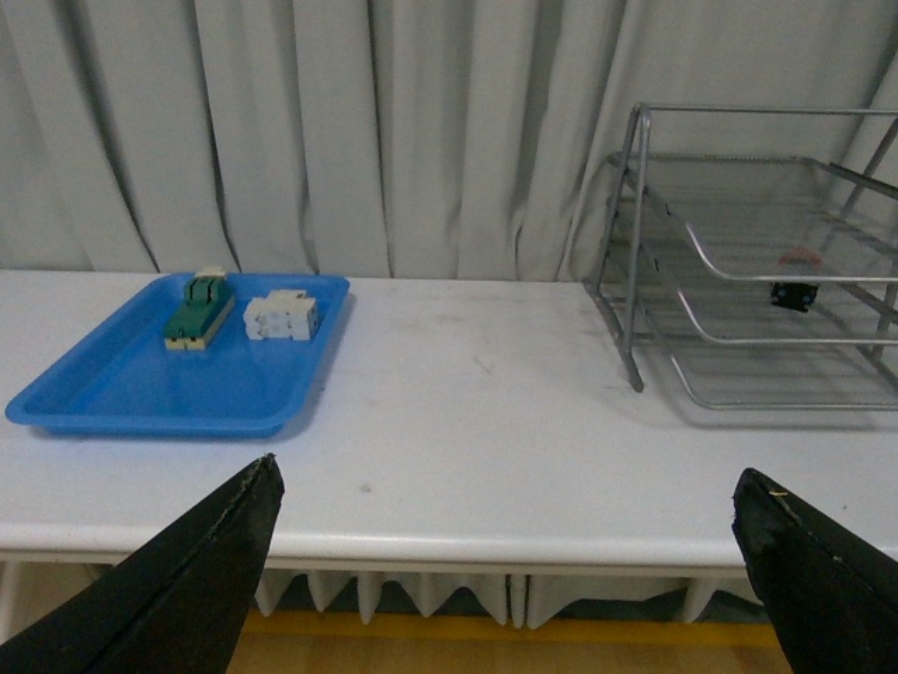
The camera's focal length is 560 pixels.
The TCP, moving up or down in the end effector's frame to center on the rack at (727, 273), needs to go 4.2 inches down.
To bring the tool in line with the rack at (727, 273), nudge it right.
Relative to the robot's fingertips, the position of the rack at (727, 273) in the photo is higher.
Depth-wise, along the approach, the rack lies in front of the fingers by 13.5 inches.
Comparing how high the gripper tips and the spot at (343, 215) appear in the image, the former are lower.
